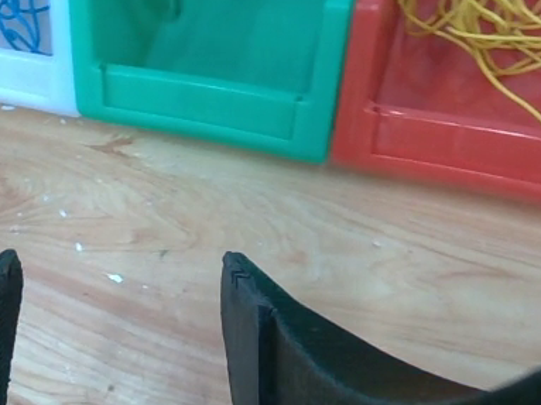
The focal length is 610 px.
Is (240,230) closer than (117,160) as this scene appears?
Yes

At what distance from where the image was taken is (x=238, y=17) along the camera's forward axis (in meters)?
0.327

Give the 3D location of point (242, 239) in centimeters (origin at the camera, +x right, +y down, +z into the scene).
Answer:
(-1.4, 1.7, 28.5)

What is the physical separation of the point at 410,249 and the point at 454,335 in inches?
1.52

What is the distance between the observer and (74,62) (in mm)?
270

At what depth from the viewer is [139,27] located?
305 mm

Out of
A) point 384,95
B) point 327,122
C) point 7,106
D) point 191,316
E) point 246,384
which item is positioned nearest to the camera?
point 246,384

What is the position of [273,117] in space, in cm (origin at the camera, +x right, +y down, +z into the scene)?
(0.0, -3.6, 26.2)

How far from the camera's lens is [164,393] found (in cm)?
26.3

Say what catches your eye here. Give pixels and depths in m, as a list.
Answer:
- tabletop [401, 321]: 0.266 m

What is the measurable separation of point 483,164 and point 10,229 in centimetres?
22.1

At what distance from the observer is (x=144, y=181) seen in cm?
30.1

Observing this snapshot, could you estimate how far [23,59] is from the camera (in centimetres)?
28.2

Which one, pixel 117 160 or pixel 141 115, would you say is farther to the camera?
pixel 117 160

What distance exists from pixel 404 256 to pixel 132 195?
0.425ft

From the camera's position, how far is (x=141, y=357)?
0.269 metres

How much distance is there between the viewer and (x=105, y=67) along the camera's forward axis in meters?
0.271

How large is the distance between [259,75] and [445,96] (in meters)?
0.087
